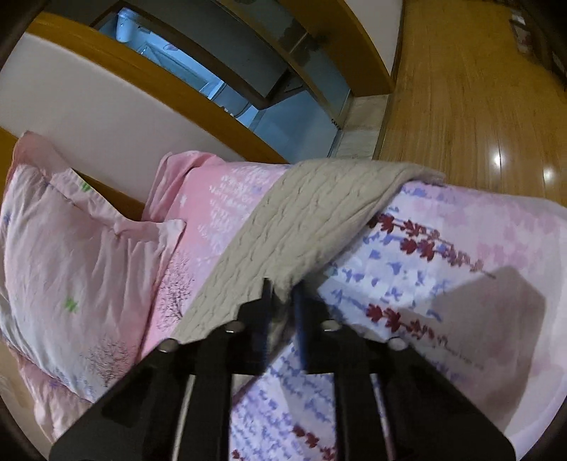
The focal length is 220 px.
Distance from camera to the point at (339, 56) minus distance to the point at (377, 165): what is it in inches?
Answer:
about 32.1 in
what is the distance from camera to the point at (248, 292) minus the distance to the point at (420, 215)
Report lengths in inches.
Answer:
about 1.8 in
From the camera's point of view, which is nearer: the point at (161, 261) or the point at (210, 117)?
Answer:
the point at (161, 261)
